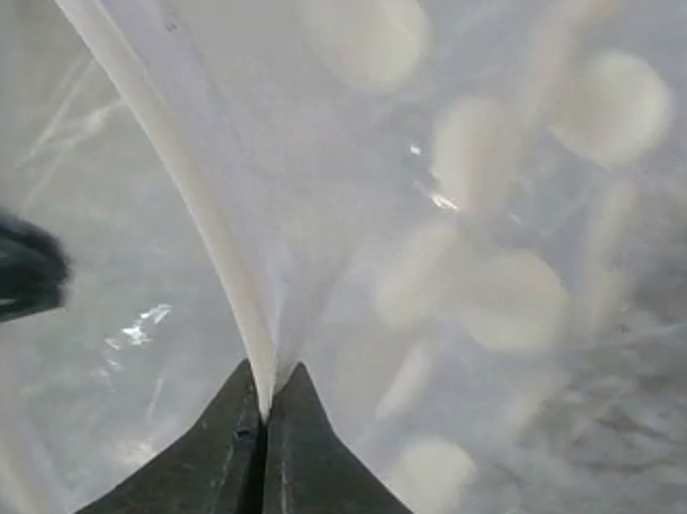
Operator: What's the depth to the spot at (x=443, y=239)? Answer in m. Tell me briefly.
Robot: The spot at (x=443, y=239) is at a depth of 0.40m.
Operator: distance from the spot at (x=443, y=239) to the spot at (x=100, y=363)? Answer in m. Answer in a sentence.
Robot: Going straight from the spot at (x=443, y=239) to the spot at (x=100, y=363) covers 0.21m.
Operator: Checking: how far is the spot at (x=9, y=510) from my camera right now? Answer in m. Answer in a sentence.
Robot: As far as I can tell, the spot at (x=9, y=510) is 0.47m from the camera.
